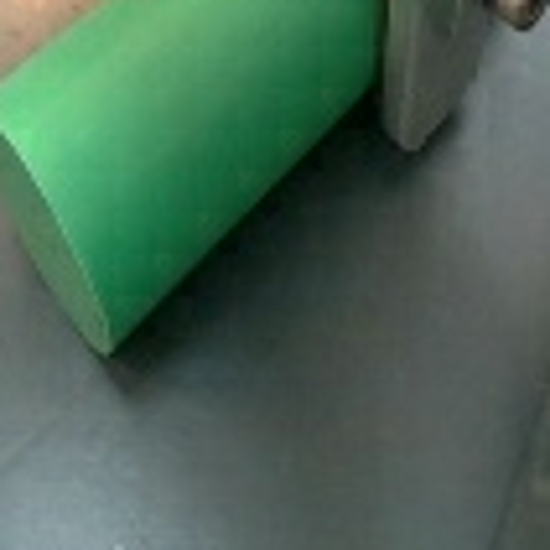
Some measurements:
1. Depth of the surface at (479,329) from the viewer in centimetres? Format: JSON
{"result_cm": 13.0}
2. Please report the distance between the lens and the surface at (402,360). (in centimetres) Format: JSON
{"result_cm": 12.7}
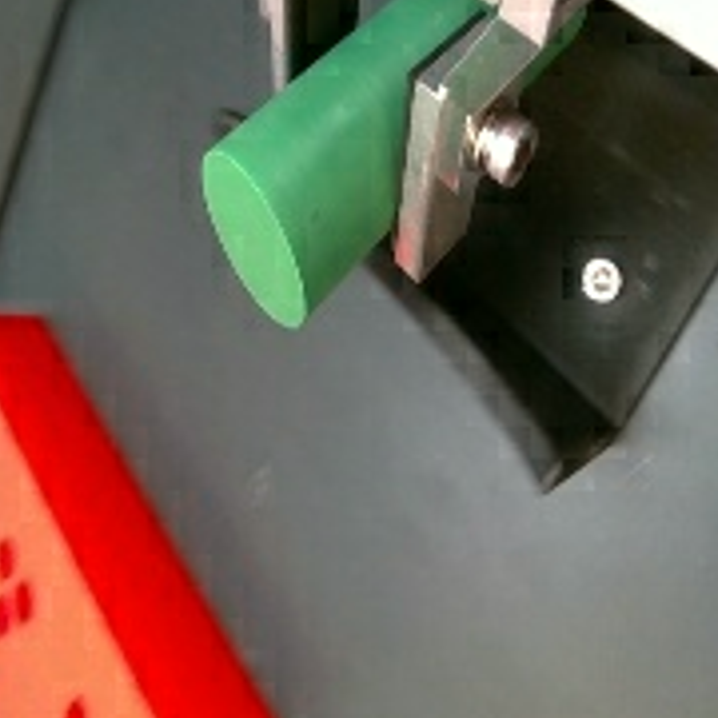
3. Depth of the surface at (716,5) from the viewer in centimetres? Format: JSON
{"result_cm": 6.2}
4. Please report the distance between the lens and the surface at (205,133). (in centimetres) Format: JSON
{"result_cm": 28.6}
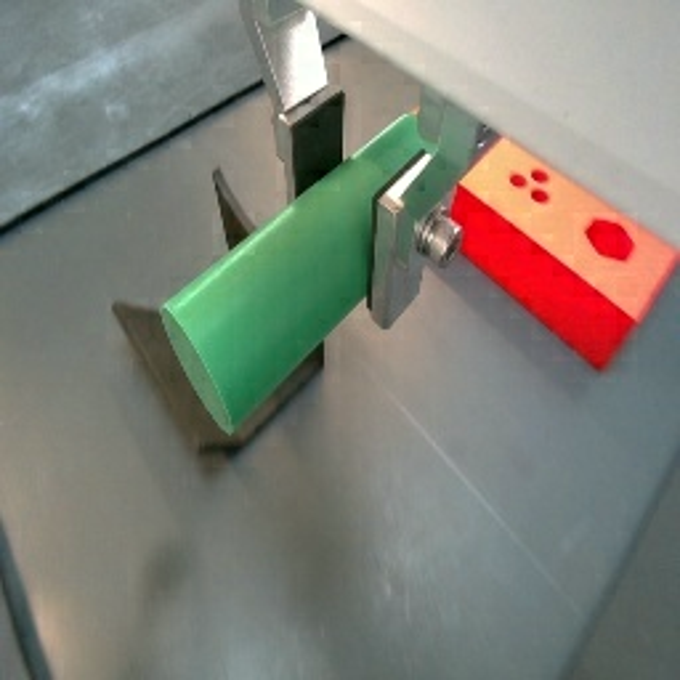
5. Depth of the surface at (357,569) from the viewer in centimetres? Format: JSON
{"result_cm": 25.6}
6. Please report the distance between the lens and the surface at (506,288). (in centimetres) Format: JSON
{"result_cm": 35.5}
